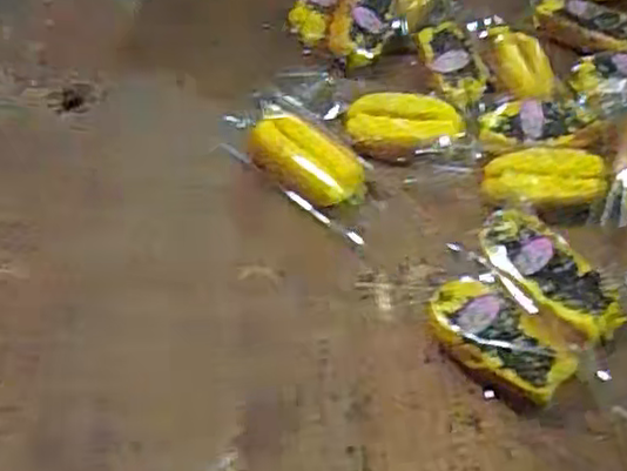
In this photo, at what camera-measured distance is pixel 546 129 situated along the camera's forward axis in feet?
2.65

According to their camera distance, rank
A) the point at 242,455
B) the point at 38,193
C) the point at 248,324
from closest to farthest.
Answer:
the point at 242,455, the point at 248,324, the point at 38,193

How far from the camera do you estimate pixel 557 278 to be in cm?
69.1

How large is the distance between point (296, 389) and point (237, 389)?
0.155ft

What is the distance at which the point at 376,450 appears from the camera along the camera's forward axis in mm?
617

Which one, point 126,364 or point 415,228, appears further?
point 415,228

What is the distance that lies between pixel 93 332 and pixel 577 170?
47.8 cm

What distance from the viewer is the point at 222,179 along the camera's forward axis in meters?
0.76

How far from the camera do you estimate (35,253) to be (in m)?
0.72

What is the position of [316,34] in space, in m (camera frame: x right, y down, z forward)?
(0.003, -0.231, 0.890)

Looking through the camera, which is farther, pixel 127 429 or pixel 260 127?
pixel 260 127

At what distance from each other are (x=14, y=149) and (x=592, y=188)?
582 mm

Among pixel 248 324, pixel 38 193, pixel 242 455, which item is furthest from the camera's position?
pixel 38 193

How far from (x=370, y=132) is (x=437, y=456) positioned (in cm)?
33.7

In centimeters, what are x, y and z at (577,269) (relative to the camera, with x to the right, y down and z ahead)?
(22.9, 2.9, 69.5)

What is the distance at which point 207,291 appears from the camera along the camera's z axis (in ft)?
2.30

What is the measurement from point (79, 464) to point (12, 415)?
70mm

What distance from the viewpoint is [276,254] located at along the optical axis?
0.72 m

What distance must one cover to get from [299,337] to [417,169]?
22.6 centimetres

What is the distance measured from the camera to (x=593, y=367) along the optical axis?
2.143 feet

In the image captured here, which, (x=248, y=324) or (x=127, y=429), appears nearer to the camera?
(x=127, y=429)

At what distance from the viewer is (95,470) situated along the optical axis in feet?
1.96

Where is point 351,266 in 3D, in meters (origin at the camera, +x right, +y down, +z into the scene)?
(0.034, 0.027, 0.716)
